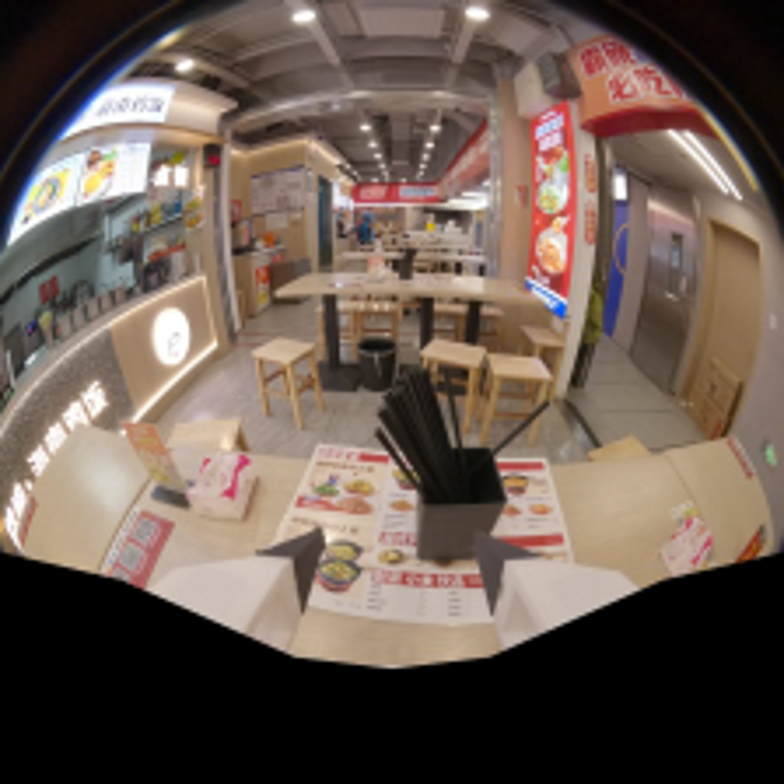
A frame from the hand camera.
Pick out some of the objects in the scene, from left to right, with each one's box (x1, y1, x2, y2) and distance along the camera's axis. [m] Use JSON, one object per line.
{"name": "pink tissue pack", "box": [186, 452, 256, 522], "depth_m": 0.385}
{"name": "wooden stool", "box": [252, 340, 322, 430], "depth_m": 1.666}
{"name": "long wooden table", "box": [276, 273, 539, 392], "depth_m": 2.104}
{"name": "paper menu", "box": [276, 444, 570, 626], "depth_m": 0.419}
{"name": "black trash bin", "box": [357, 340, 396, 392], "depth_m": 1.946}
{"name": "wooden stool", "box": [420, 340, 486, 434], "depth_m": 1.599}
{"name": "wooden stool", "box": [480, 354, 553, 444], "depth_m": 1.544}
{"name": "wooden stool", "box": [480, 304, 504, 350], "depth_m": 2.440}
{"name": "wooden stool", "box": [518, 326, 564, 402], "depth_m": 1.851}
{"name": "menu display screen", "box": [525, 102, 578, 318], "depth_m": 1.552}

